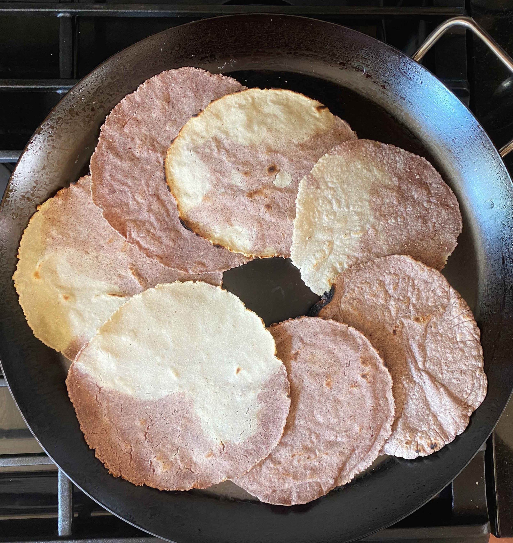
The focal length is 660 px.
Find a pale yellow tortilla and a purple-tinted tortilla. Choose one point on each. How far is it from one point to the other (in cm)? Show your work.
Pale yellow tortilla: pixel (181, 388), depth ≈ 45.6 cm
Purple-tinted tortilla: pixel (144, 168), depth ≈ 46.5 cm
Difference across the image ≈ 15.5 cm
Depth difference = 46.5 − 45.6 = 0.9 cm
Straight-line distance = √(difference across the image² + depth difference²) = √(15.5² + 0.9²) = 15.5 cm
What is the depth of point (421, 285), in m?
0.47
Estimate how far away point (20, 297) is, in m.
0.46
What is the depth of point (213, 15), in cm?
47.3
